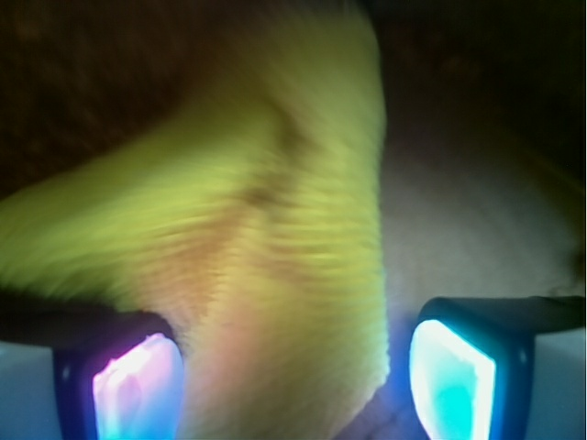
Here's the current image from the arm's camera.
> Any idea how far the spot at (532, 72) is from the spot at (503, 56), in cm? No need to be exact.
Best guess: 1 cm.
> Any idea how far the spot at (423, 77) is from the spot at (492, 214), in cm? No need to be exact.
Best guess: 4 cm.
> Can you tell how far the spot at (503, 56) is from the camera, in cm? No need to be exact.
Somewhere near 8 cm.
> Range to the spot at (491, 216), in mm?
Close to 77 mm.
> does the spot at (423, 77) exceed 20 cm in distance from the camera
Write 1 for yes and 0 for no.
0
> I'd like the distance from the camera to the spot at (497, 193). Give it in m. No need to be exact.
Depth: 0.08 m.
